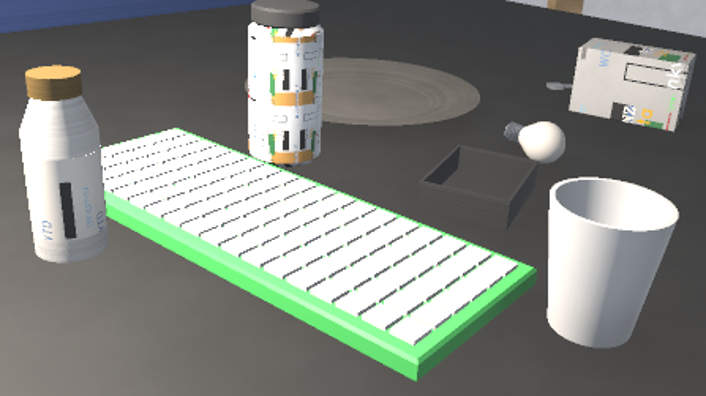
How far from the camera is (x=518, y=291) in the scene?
450mm

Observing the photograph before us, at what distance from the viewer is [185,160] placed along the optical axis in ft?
1.94

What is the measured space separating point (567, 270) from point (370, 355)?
4.57 inches

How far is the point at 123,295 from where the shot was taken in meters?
0.44

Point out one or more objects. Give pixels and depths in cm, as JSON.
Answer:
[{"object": "cup", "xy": [604, 257], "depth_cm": 38.1}, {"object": "plate", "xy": [390, 93], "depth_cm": 83.1}, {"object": "keyboard", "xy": [311, 248], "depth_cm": 47.2}]

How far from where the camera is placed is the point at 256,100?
1.998 ft

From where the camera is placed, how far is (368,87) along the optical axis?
2.786ft

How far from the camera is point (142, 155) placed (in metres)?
0.60

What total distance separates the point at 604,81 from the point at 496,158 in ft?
0.80

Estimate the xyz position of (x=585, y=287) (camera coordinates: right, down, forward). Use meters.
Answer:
(0.125, 0.048, 0.395)

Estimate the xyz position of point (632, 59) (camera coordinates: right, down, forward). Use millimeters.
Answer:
(296, -147, 764)

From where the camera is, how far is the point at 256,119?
2.020 ft

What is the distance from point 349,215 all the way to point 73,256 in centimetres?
17.8

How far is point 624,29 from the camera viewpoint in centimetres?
128.3
